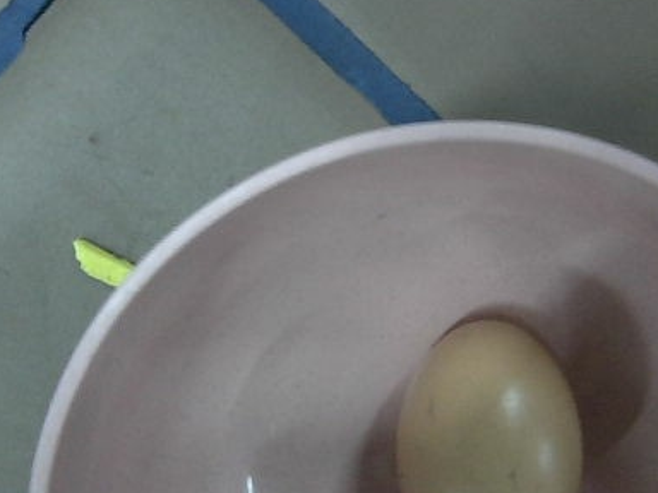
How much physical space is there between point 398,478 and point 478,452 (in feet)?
0.107

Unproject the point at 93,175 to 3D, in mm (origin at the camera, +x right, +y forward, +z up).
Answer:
(-55, 191, 17)

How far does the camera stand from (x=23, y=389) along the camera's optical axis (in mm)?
197

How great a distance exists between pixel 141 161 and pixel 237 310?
4.4 cm

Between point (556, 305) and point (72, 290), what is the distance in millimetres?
115

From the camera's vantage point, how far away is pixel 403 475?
0.183 m

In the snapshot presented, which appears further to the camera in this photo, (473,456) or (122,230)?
(122,230)

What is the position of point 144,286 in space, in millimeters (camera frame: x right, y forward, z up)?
(-32, 141, -7)

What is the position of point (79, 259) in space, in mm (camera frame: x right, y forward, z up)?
(-59, 193, -3)

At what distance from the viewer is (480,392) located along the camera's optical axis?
0.172m

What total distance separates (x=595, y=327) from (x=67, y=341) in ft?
0.413

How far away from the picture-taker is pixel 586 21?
184mm

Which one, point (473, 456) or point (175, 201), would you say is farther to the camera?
point (175, 201)

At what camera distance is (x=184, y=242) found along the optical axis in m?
0.143

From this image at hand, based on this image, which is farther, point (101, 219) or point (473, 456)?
point (101, 219)

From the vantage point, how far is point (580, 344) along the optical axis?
18.4cm

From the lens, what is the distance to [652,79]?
0.606 ft

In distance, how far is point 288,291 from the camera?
18.0cm

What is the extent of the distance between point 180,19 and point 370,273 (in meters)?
0.073

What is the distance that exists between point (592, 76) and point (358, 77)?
0.181 feet

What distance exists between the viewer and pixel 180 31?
0.187 meters
